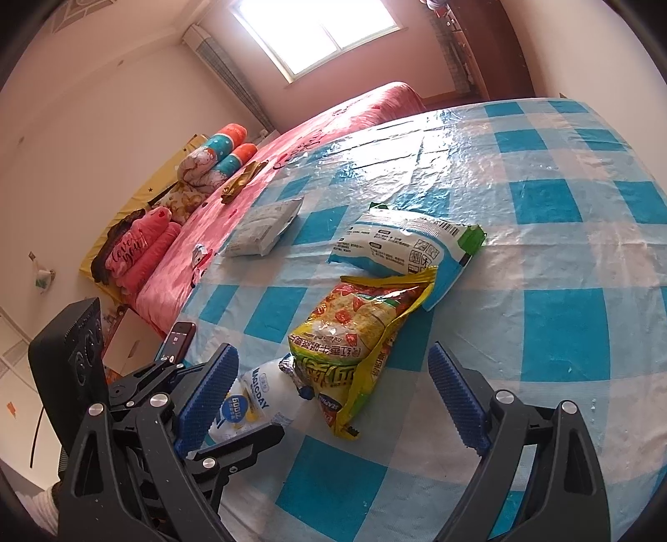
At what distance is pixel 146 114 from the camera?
1.74 metres

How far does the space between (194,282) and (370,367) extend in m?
0.76

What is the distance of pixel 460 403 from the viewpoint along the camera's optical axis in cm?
7.6

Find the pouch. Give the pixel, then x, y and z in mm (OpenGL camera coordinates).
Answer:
[254,409], at (-53, -87, -146)

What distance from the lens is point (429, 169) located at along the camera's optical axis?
0.801 ft

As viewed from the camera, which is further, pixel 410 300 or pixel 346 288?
pixel 346 288

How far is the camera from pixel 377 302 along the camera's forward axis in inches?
5.44

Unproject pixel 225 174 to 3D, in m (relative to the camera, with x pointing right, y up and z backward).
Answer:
(-0.930, 0.849, -1.898)

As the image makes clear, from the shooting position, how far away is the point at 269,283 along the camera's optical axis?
262 mm

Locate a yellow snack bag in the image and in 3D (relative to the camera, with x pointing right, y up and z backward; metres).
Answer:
(354, 329), at (0.010, -0.028, -0.133)

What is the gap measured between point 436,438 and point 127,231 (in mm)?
2054

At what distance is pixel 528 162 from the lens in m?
0.17

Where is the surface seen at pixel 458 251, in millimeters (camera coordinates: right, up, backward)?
(76, 15, -147)

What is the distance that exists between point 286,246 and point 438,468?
25.9 centimetres

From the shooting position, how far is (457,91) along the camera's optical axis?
1.77 meters

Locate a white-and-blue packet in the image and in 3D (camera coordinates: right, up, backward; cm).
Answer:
[400, 246], at (4.0, 1.8, -15.4)

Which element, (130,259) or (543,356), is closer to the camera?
(543,356)

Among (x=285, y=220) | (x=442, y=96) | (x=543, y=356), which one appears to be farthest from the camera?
(x=442, y=96)

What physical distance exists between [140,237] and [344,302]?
186.9cm

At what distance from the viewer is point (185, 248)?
4.030ft
